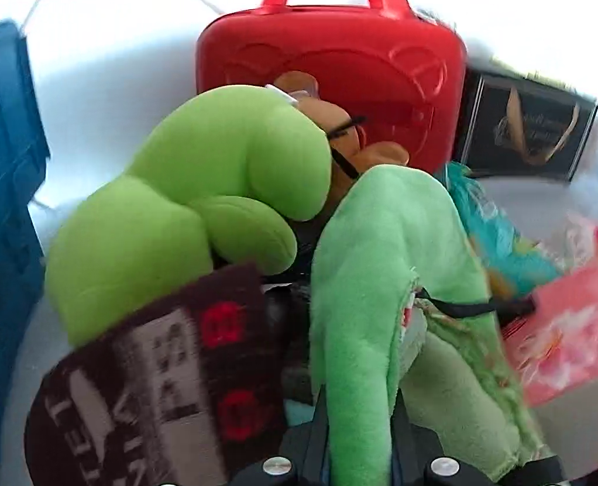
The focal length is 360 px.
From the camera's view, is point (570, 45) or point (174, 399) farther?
point (570, 45)

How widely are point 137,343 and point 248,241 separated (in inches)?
3.51

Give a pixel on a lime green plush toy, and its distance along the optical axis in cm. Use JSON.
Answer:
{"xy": [195, 203], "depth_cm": 19.0}

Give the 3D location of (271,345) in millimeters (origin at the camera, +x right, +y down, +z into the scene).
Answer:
(-10, 36, 122)

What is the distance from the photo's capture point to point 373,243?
11.7 centimetres

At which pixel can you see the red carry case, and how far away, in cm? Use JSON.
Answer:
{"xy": [335, 63], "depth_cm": 32.8}

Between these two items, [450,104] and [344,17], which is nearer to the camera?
[344,17]

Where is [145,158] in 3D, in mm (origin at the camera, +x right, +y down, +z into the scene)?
(-93, -53, 198)

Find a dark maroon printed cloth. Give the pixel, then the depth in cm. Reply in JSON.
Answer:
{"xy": [148, 408], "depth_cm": 11.6}

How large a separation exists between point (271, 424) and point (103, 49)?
20.87 inches

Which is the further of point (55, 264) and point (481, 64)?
point (481, 64)

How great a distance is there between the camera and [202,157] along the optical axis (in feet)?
0.64

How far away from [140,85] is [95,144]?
0.12 meters

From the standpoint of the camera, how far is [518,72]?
1.407 feet

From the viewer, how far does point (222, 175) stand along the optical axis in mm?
198

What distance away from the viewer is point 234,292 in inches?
5.20

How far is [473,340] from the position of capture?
0.479 feet

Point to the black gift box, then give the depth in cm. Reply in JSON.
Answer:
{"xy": [528, 127], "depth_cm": 45.8}

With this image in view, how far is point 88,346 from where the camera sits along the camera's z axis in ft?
0.44

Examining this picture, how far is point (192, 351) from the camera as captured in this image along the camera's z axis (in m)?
0.12

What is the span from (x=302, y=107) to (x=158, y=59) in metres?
0.29

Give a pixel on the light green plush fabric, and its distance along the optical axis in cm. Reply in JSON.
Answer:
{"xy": [388, 273], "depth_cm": 10.8}
